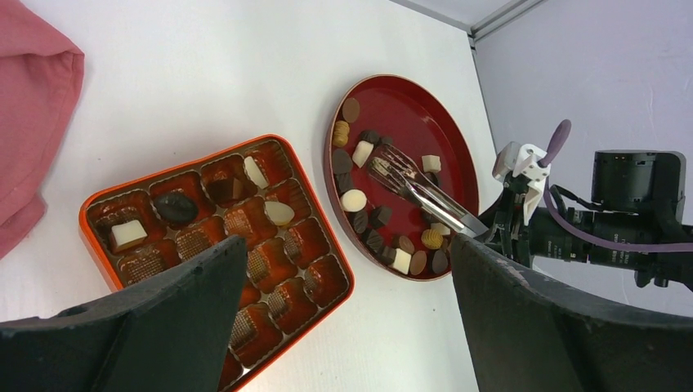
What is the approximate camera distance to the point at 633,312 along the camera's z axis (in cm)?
6.9

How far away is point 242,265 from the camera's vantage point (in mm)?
141

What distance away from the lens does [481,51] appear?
81.3 centimetres

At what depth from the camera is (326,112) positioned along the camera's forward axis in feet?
1.518

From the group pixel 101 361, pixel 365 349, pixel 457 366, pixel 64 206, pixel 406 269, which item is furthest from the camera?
pixel 457 366

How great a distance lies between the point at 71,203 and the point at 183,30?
0.673ft

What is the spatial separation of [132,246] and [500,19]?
81.0cm

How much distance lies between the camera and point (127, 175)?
309 millimetres

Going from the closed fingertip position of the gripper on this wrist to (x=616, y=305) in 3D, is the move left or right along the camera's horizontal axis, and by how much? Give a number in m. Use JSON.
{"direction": "right", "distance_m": 0.059}

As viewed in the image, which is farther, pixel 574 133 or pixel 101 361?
pixel 574 133

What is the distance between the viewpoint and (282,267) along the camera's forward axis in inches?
13.31

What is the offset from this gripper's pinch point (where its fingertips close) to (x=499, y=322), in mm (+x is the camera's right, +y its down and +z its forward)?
(43, 17, -51)

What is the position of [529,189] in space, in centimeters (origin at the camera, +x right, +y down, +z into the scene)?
(17.6, -0.8, 35.0)

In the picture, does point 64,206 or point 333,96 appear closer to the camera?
point 64,206

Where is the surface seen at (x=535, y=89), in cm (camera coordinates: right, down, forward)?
(38.1, -22.4, 72.9)

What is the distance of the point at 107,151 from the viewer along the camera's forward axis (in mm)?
303

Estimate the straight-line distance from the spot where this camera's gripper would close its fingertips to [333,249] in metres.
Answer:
0.220

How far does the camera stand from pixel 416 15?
0.640 metres

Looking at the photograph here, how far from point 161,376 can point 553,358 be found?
0.087 m

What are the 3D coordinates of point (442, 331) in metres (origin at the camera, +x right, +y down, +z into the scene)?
(0.131, 0.195, 0.512)

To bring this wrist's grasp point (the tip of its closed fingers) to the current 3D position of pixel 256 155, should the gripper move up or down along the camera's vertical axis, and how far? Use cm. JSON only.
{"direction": "up", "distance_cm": 6.0}

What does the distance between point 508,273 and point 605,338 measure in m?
0.040

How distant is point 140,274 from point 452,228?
34.0cm

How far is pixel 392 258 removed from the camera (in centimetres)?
44.6

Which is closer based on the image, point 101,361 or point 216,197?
point 101,361

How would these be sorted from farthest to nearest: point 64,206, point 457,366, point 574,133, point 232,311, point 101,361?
point 574,133 > point 457,366 > point 64,206 > point 232,311 > point 101,361

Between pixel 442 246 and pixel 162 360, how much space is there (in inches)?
18.63
